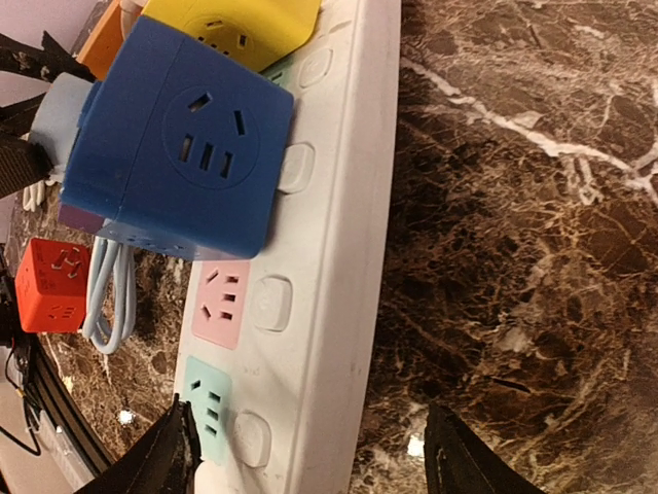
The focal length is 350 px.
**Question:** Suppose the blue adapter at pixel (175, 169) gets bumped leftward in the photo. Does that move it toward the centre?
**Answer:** no

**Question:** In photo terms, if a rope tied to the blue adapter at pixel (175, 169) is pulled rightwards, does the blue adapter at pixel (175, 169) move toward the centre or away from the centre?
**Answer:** toward the centre

